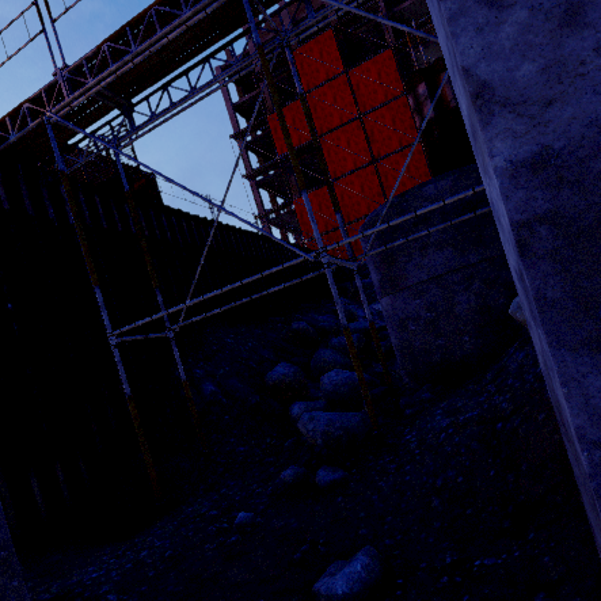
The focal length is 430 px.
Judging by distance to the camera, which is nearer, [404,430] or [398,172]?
[404,430]

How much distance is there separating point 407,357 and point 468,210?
2.81 m

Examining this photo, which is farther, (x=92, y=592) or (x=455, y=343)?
(x=455, y=343)

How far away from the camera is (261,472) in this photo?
289 inches

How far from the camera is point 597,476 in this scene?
5.00ft

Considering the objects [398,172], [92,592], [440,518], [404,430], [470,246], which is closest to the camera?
[440,518]

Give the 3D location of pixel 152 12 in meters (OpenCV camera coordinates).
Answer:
(-2.21, -4.27, 7.07)

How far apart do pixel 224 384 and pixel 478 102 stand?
1021cm

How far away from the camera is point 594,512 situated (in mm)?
1678

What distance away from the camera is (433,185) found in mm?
7471

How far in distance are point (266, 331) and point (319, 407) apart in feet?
23.0

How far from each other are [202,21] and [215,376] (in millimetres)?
7572

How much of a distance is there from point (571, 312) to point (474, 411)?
3619mm

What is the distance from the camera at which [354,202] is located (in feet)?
125

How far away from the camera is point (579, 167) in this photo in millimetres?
1571

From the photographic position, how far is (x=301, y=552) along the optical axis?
401cm

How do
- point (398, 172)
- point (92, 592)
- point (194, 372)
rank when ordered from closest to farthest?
point (92, 592)
point (194, 372)
point (398, 172)

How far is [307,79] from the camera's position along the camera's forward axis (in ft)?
131

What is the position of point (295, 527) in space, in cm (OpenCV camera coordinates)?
(-6, 257, 467)

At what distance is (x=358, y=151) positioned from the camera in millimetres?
38122

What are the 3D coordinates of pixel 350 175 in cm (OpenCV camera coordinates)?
(434, -1045, 3837)

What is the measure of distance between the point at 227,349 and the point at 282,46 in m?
7.79
